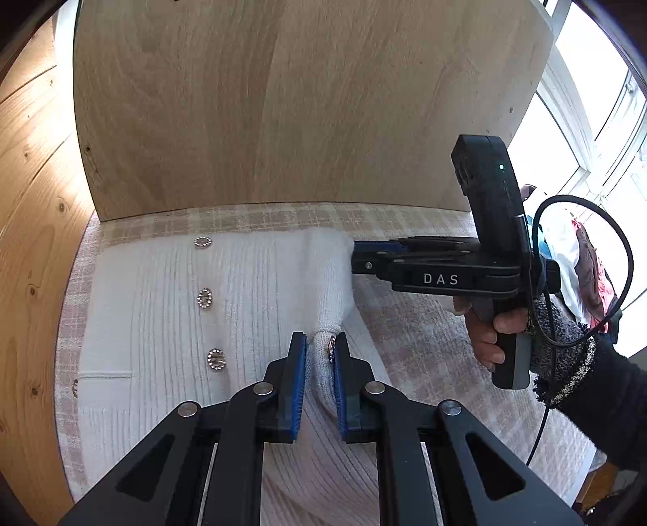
Distance from camera: which is greater, the white ribbed cardigan at pixel <161, 316> or the pink checked blanket at pixel <424, 344>? the pink checked blanket
Distance from camera: which is greater, pixel <360, 296> or pixel <344, 225>? pixel <344, 225>
Distance from camera: which is greater, pixel <231, 354> or pixel <250, 208>? pixel <250, 208>
Distance from camera: which is greater, pixel <266, 410> or pixel <261, 219>? pixel <261, 219>
Give me the depth of pixel <366, 283>. A rough figure will do. 236 mm
